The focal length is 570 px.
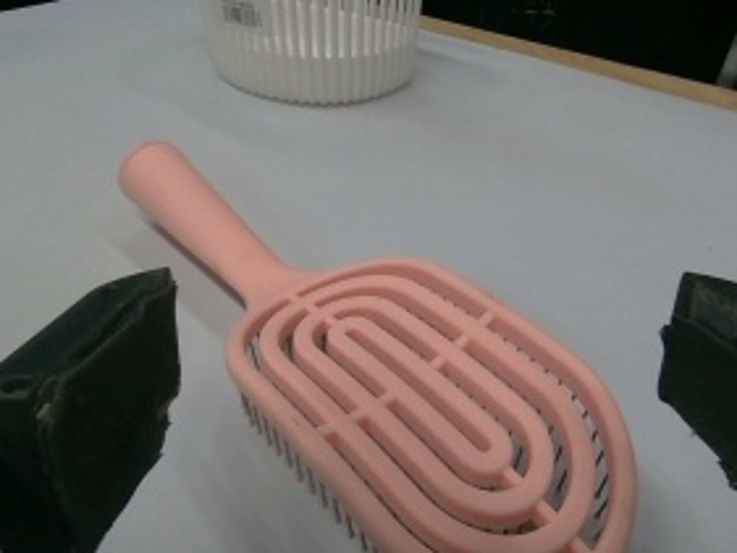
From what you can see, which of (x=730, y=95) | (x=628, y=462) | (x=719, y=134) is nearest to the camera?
(x=628, y=462)

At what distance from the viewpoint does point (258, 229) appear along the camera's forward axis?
0.844 feet

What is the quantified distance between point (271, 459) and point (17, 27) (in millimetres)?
496

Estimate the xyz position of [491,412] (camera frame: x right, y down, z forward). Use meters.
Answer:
(0.031, 0.035, 0.146)

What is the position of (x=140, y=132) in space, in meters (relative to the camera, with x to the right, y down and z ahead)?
(-0.134, -0.085, 0.331)

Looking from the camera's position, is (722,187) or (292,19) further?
(292,19)

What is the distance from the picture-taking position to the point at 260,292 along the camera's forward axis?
0.19 m

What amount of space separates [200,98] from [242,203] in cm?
13.6

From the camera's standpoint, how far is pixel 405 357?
15.7 cm

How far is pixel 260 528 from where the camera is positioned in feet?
0.50

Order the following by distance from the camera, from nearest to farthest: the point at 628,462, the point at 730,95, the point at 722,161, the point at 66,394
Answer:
the point at 66,394, the point at 628,462, the point at 722,161, the point at 730,95

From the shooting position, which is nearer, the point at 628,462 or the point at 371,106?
the point at 628,462

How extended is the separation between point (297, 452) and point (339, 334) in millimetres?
38

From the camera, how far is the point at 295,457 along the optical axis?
15.5 centimetres

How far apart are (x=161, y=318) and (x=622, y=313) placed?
0.610ft

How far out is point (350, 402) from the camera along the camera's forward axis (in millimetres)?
146

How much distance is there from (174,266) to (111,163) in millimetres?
103

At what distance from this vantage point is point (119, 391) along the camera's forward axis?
0.239 feet

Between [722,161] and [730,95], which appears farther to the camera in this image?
[730,95]

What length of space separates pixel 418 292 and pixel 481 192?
0.13 metres

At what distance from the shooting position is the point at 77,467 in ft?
0.21

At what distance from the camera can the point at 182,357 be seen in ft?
0.65

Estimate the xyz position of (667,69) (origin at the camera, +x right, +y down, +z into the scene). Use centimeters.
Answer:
(86.4, -60.0, 164.2)
